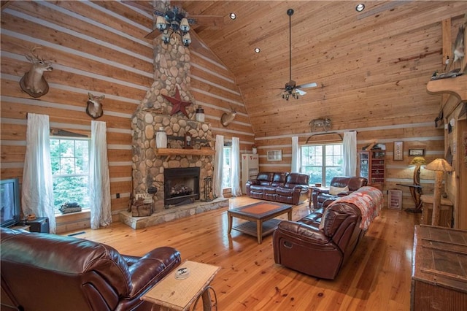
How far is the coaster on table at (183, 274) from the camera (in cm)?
138.6
